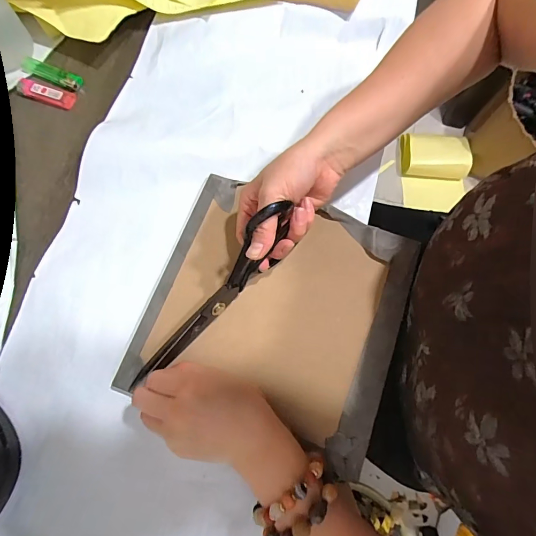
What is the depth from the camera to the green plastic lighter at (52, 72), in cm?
48.6
